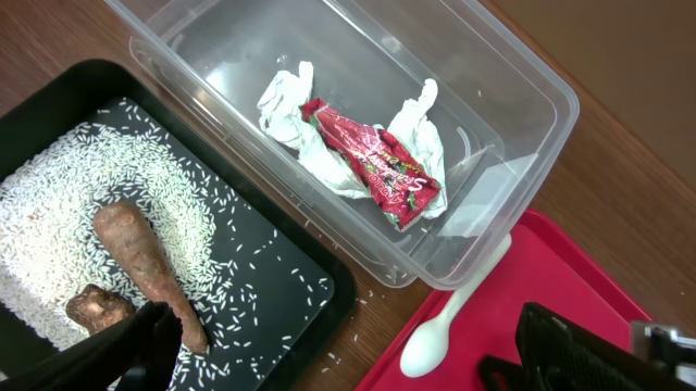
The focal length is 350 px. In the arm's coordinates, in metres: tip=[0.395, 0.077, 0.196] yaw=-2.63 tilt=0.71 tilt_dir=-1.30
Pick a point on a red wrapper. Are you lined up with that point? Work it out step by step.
Red wrapper: at (385, 166)
Going straight down, the gripper lands at: (296, 294)
Gap right in the picture ~ 0.069 m
Gap up in the picture ~ 0.106 m
Picture right, in the arm's axes = (cos(yaw), sin(yaw)) = (cos(-2.63), sin(-2.63)) = (-0.872, -0.490)
Picture up, in the arm's axes = (-sin(yaw), cos(yaw)) = (0.490, -0.872)
Move = gap right * picture right + gap up * picture up = 0.069 * (-0.872, -0.490) + 0.106 * (0.490, -0.872) = (-0.008, -0.126) m
Goal = tip + move = (0.395, 0.077) + (-0.008, -0.126) = (0.387, -0.049) m
Length of the move = sqrt((-0.008)**2 + (-0.126)**2) = 0.126 m
Lined up (within 0.02 m)? 0.126 >= 0.02, so no
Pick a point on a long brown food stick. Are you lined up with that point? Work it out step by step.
Long brown food stick: at (122, 226)
Going straight down, the gripper lands at: (296, 294)
Gap right in the picture ~ -0.126 m
Gap up in the picture ~ 0.047 m
Picture right, in the arm's axes = (cos(yaw), sin(yaw)) = (cos(-2.63), sin(-2.63)) = (-0.872, -0.490)
Picture up, in the arm's axes = (-sin(yaw), cos(yaw)) = (0.490, -0.872)
Move = gap right * picture right + gap up * picture up = -0.126 * (-0.872, -0.490) + 0.047 * (0.490, -0.872) = (0.133, 0.021) m
Goal = tip + move = (0.395, 0.077) + (0.133, 0.021) = (0.528, 0.098) m
Length of the move = sqrt(0.133**2 + 0.021**2) = 0.135 m
Lined up (within 0.02 m)? 0.135 >= 0.02, so no
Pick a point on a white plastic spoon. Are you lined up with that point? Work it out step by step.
White plastic spoon: at (426, 347)
Going straight down, the gripper lands at: (296, 294)
Gap right in the picture ~ 0.108 m
Gap up in the picture ~ -0.041 m
Picture right, in the arm's axes = (cos(yaw), sin(yaw)) = (cos(-2.63), sin(-2.63)) = (-0.872, -0.490)
Picture up, in the arm's axes = (-sin(yaw), cos(yaw)) = (0.490, -0.872)
Move = gap right * picture right + gap up * picture up = 0.108 * (-0.872, -0.490) + (-0.041) * (0.490, -0.872) = (-0.114, -0.017) m
Goal = tip + move = (0.395, 0.077) + (-0.114, -0.017) = (0.281, 0.060) m
Length of the move = sqrt((-0.114)**2 + (-0.017)**2) = 0.115 m
Lined up (within 0.02 m)? 0.115 >= 0.02, so no
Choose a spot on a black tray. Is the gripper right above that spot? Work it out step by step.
Black tray: at (95, 82)
Going straight down, the gripper lands at: (296, 294)
Gap right in the picture ~ -0.165 m
Gap up in the picture ~ 0.160 m
Picture right, in the arm's axes = (cos(yaw), sin(yaw)) = (cos(-2.63), sin(-2.63)) = (-0.872, -0.490)
Picture up, in the arm's axes = (-sin(yaw), cos(yaw)) = (0.490, -0.872)
Move = gap right * picture right + gap up * picture up = -0.165 * (-0.872, -0.490) + 0.160 * (0.490, -0.872) = (0.222, -0.059) m
Goal = tip + move = (0.395, 0.077) + (0.222, -0.059) = (0.617, 0.018) m
Length of the move = sqrt(0.222**2 + (-0.059)**2) = 0.230 m
Lined up (within 0.02 m)? 0.230 >= 0.02, so no
